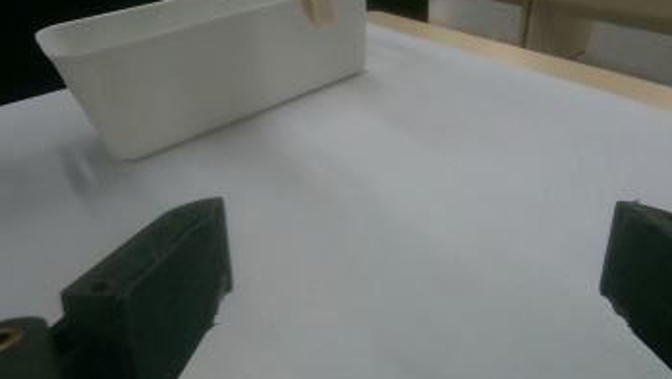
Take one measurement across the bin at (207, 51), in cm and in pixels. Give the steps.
Physical span ≈ 26.0 cm
Edges: (77, 97), (366, 14)
Span in pixels = √((366 − 77)² + (97 − 14)²) = 301 px
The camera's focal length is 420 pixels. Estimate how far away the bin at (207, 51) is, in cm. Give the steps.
Depth = focal length × physical span / span in pixels = 420 × 26.0 / 301 = 36.3 cm
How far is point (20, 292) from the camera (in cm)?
24.5
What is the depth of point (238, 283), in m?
0.242
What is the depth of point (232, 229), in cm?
27.8
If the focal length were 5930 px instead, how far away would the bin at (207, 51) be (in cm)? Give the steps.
Depth = focal length × physical span / span in pixels = 5930 × 26.0 / 301 = 512.2 cm
